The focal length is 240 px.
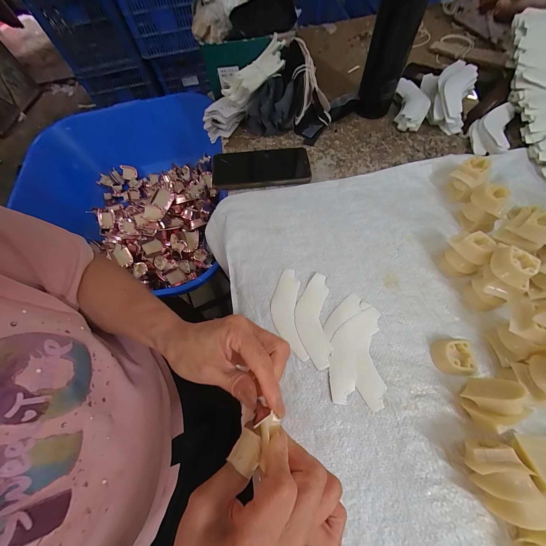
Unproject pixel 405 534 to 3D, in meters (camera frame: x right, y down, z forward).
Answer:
(0.118, 0.234, 0.214)

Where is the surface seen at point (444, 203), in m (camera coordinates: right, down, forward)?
(0.265, -0.108, 0.370)

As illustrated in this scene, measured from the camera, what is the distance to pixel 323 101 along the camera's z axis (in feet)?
1.433

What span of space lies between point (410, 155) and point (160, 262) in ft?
1.734

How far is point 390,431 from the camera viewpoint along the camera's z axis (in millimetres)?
247

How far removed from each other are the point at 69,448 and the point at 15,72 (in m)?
2.722

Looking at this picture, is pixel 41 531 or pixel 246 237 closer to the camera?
pixel 41 531

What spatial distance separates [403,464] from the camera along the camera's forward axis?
23.5cm

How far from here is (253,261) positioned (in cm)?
33.7

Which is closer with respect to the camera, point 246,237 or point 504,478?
point 504,478

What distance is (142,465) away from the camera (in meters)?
0.236

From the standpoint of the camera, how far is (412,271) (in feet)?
1.045

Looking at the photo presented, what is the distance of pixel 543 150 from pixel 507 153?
4.3 centimetres

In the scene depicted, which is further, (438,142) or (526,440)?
(438,142)

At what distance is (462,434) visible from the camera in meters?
0.241

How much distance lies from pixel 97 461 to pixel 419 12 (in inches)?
26.54

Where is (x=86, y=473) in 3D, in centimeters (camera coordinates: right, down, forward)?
(-15.0, 16.1, 19.2)

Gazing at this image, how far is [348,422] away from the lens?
0.828 ft

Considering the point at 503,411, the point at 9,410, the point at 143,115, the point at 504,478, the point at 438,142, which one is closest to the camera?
the point at 9,410

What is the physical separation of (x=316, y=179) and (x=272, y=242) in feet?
0.460

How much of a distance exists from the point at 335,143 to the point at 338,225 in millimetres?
184

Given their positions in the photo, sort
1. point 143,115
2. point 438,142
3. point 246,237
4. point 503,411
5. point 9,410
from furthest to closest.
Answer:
1. point 143,115
2. point 438,142
3. point 246,237
4. point 503,411
5. point 9,410

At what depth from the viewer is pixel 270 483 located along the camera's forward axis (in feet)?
0.446
